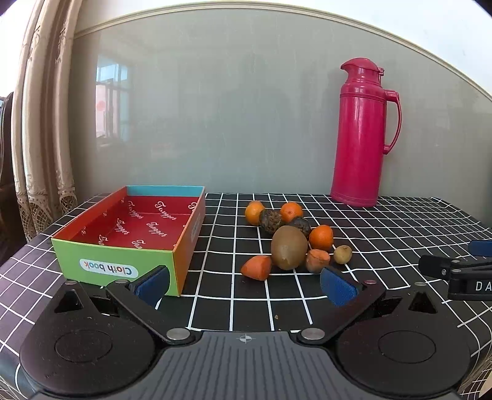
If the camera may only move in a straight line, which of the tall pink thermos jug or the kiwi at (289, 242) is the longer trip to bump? the tall pink thermos jug
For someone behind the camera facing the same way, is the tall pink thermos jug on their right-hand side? yes
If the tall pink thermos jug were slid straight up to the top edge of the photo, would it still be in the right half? yes
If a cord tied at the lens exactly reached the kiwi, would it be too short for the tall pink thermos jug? yes
